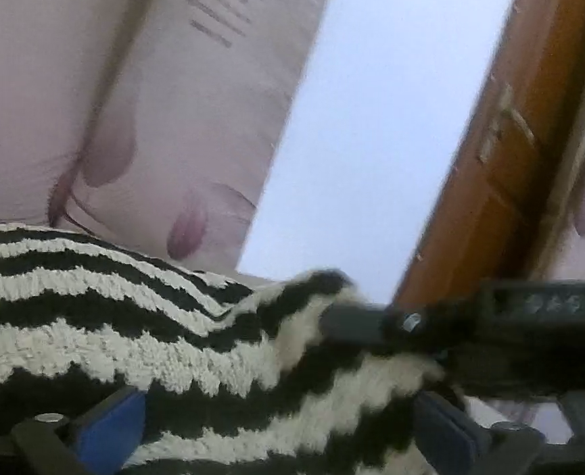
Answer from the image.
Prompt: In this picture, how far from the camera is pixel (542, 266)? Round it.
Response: Approximately 117 centimeters.

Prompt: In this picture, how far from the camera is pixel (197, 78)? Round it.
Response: Approximately 49 centimeters.

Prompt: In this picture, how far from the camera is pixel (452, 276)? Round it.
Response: Approximately 107 centimeters.

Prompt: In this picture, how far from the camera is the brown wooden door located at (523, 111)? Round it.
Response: Approximately 105 centimeters.

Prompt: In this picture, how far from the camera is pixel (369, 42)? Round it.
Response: Approximately 68 centimeters.

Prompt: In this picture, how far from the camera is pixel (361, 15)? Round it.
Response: Approximately 65 centimeters.

